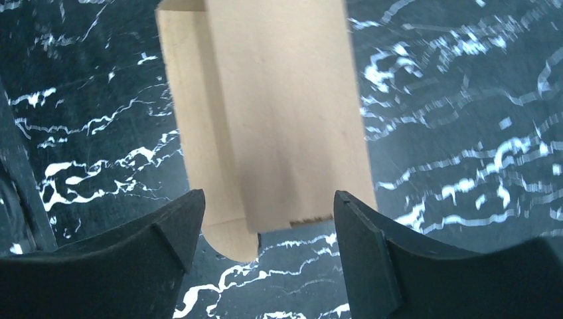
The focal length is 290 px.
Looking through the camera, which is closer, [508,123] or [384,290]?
[384,290]

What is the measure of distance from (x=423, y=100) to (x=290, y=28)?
0.428 feet

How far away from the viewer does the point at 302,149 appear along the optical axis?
196 mm

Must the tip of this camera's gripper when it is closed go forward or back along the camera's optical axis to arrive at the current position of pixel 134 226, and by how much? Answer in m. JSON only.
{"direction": "back", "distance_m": 0.055}

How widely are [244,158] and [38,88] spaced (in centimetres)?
20.7

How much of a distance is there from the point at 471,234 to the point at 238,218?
0.666ft

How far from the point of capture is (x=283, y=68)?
0.192m

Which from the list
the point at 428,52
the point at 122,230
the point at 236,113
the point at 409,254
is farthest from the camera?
the point at 428,52

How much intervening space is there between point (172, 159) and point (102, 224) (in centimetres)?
9.0

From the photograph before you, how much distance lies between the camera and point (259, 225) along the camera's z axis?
0.201m

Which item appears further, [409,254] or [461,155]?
[461,155]

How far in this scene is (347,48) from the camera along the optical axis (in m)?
0.190

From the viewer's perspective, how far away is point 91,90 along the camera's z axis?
0.821ft

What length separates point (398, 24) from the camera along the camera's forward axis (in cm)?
23.7

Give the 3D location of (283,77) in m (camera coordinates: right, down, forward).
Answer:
(0.001, -0.057, 0.193)

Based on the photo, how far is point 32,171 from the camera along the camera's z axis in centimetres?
25.9

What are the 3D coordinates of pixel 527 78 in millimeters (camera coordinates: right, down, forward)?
(205, -70, 238)

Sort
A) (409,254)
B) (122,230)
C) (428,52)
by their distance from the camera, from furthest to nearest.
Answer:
(428,52), (122,230), (409,254)

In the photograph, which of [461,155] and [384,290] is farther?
[461,155]

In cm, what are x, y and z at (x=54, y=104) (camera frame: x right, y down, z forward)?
(-20.2, -5.2, 25.2)

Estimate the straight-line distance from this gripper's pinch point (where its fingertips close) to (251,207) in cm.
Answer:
5.4

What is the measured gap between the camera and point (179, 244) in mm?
110

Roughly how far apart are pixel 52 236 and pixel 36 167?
2.57 inches

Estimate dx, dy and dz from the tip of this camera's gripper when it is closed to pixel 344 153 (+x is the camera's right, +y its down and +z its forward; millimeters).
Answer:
(50, -23, 46)

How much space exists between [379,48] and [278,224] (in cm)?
16.6

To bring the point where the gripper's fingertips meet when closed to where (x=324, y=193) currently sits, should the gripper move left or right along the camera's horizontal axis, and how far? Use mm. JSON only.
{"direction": "right", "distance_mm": 37}

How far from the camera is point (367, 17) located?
0.238 metres
